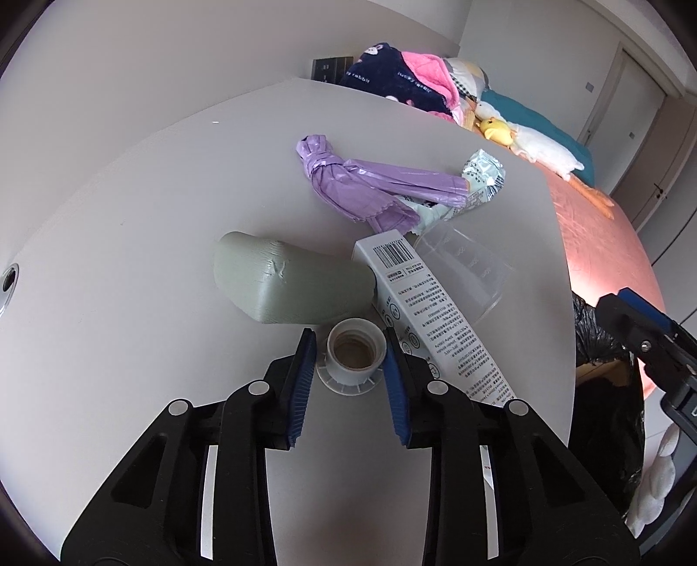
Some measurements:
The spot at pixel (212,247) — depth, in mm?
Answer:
The camera is 151 mm from the spot at pixel (212,247).
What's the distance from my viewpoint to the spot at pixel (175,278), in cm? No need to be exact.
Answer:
Approximately 13 cm.
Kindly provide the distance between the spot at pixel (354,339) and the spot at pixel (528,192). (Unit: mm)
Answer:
Looks like 308 mm.
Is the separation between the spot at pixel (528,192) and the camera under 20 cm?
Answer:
nope
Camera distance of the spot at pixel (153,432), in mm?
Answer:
It's roughly 50 mm from the lens.
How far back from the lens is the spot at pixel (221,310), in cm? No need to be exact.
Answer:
About 13 cm from the camera.
